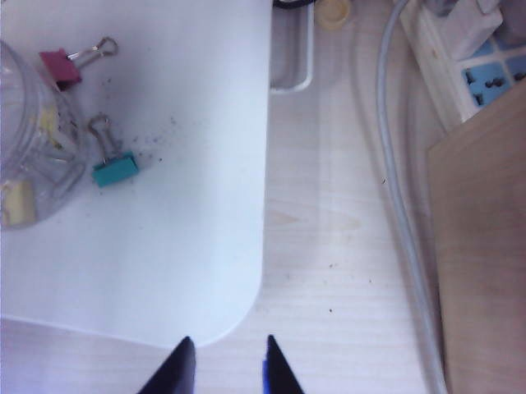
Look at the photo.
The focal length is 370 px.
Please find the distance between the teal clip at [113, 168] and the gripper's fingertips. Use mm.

170 millimeters away.

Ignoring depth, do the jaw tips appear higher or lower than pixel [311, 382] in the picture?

The jaw tips are higher in the picture.

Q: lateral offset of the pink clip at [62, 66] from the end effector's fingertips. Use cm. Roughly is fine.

That's 13 centimeters to the left.

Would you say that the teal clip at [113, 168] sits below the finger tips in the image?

No.

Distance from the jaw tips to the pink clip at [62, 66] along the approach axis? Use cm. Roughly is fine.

19 centimeters along the approach axis.

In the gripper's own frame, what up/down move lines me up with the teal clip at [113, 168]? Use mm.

Go 25 millimeters down.

